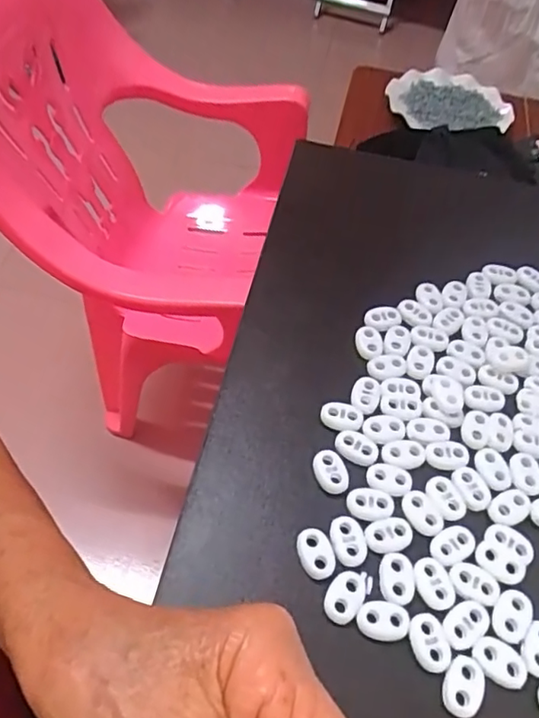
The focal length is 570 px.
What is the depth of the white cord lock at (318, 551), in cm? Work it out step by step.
Endpoints: (307, 528), (324, 580)
Actual span: about 2.5 cm
Apparent span = sqrt((324 - 307)^2 + (580 - 528)^2) = 55 px
Distance from the camera = focal length * actual span / apparent span = 570 * 2.5 / 55 = 25.9 cm
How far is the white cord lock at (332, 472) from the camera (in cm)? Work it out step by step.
Endpoints: (330, 450), (330, 494)
Actual span: about 2.2 cm
Apparent span = 494 - 450 = 44 px
Distance from the camera = focal length * actual span / apparent span = 570 * 2.2 / 44 = 28.5 cm
